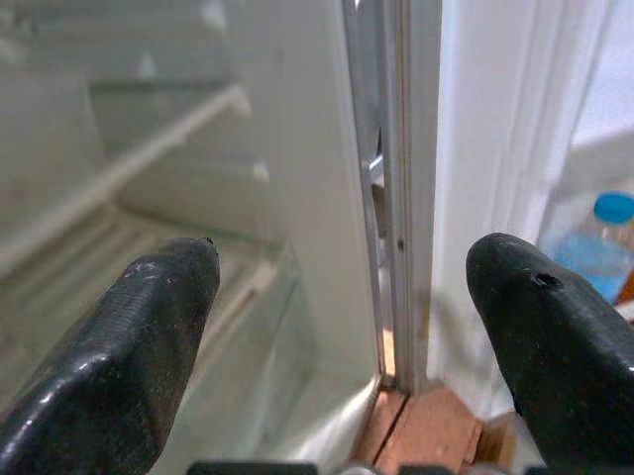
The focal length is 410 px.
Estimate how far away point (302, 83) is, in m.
0.28
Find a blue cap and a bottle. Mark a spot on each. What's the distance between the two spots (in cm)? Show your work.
Blue cap: pixel (615, 205), depth ≈ 34.4 cm
Bottle: pixel (597, 251), depth ≈ 35.9 cm
Offset across the image ≈ 4.1 cm
Depth offset = 35.9 - 34.4 = 1.5 cm
Distance = sqrt(offset across the image^2 + depth offset^2) = sqrt(4.1^2 + 1.5^2) = 4.4 cm
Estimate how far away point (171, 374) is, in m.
0.07
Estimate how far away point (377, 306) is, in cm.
41.0
